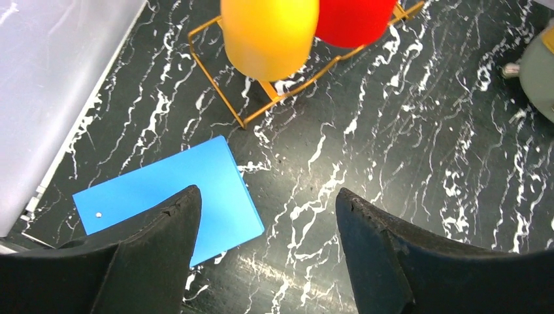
Input: Suppose a radar at the camera lens pinged once. Would the echo off the blue card at pixel 202,166 arrive after the echo off the yellow disc?
A) no B) yes
Output: B)
Input: With one ping from a sonar on the camera, would it pick up the echo off the yellow disc before the one off the blue card at pixel 202,166?
A) no B) yes
Output: B)
Input: Turned upside down, would this picture show the blue card at pixel 202,166 on the gripper's right?
A) yes B) no
Output: A)
Input: Counting pixel rows from the top of the image, which of the yellow disc or the blue card at pixel 202,166 has the higher row index?
A) the blue card B) the yellow disc
Output: A)
